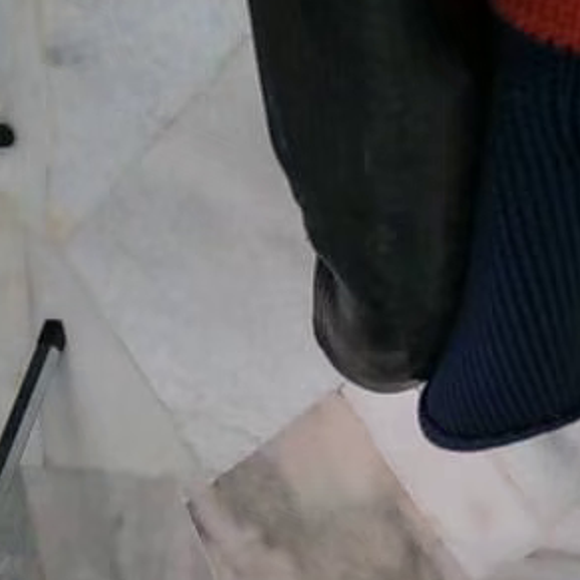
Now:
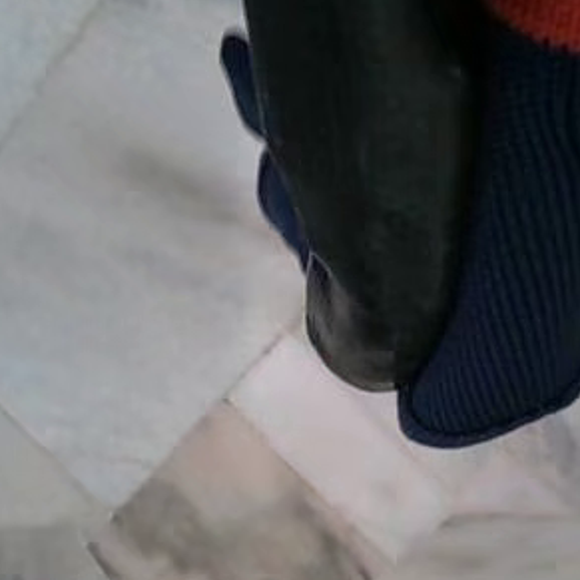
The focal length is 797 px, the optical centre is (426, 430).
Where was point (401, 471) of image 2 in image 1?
[498, 496]
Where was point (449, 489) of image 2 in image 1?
[542, 522]
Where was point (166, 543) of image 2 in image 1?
[259, 516]
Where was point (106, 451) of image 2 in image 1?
[220, 419]
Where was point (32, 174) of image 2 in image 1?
[200, 147]
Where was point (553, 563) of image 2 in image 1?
out of view
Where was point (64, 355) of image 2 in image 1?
[198, 322]
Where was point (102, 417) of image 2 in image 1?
[222, 386]
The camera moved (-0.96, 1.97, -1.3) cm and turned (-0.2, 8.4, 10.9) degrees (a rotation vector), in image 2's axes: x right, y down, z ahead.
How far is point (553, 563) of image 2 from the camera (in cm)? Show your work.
Match in image 1: out of view, so can't triangulate
Depth by eye ≈ 101.3 cm
